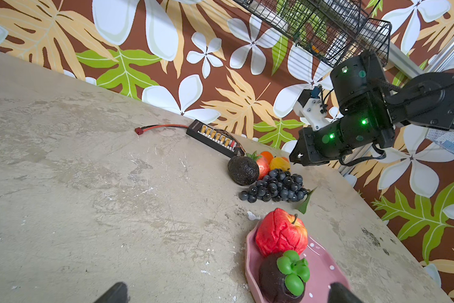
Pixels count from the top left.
Operator: As the camera sees it, are both 'the gripper isn't right of the red apple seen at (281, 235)' and 'the red apple isn't left of the gripper' true?
Robot: Yes
Operator: Which of the dark fruit seen at (242, 166) or the red apple would a ball rolled straight from the camera at constant speed take longer to hit, if aimed at each in turn?
Robot: The dark fruit
Operator: If pixel size alone were used to judge real size, would that method overestimate or underestimate the dark fruit seen at (242, 166) relative to the red apple?
Robot: Underestimate
Operator: If I draw an arrow from the red apple to the gripper, does it point right or left?
Robot: Left
